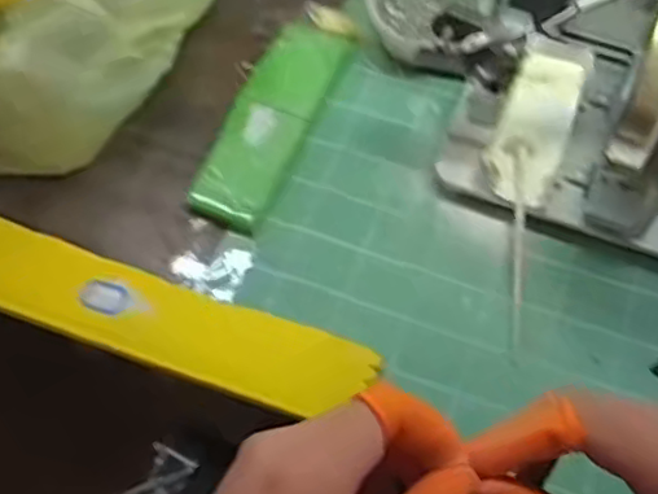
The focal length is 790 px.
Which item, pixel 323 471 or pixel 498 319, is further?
pixel 498 319

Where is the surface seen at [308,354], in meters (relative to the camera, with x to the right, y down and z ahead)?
(-0.013, 0.070, 0.508)

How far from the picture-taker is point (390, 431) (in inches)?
11.18

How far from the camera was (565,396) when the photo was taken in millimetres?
303

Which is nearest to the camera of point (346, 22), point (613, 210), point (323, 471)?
point (323, 471)

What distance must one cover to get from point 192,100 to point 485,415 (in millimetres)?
328

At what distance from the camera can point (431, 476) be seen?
0.971 ft

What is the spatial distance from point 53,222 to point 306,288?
0.19 meters

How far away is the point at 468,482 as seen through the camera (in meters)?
0.30

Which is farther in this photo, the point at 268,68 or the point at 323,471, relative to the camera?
the point at 268,68

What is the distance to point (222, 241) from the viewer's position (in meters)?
0.57

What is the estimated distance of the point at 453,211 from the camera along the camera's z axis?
576 millimetres

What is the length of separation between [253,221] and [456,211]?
148 millimetres

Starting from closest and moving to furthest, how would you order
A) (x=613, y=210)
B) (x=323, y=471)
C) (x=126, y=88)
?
(x=323, y=471) → (x=613, y=210) → (x=126, y=88)

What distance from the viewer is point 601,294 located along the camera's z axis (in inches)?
21.21

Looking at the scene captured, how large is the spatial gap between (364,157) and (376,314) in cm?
12.5

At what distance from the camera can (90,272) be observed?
1.819ft

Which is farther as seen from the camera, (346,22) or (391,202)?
(346,22)

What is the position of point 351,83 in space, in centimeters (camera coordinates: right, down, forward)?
(1.8, -12.9, 62.5)

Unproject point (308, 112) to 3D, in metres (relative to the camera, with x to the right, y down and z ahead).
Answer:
(-0.015, -0.102, 0.602)

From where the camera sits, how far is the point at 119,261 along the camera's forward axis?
1.851 ft

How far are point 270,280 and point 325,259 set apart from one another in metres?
0.04

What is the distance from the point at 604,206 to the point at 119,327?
0.34 metres
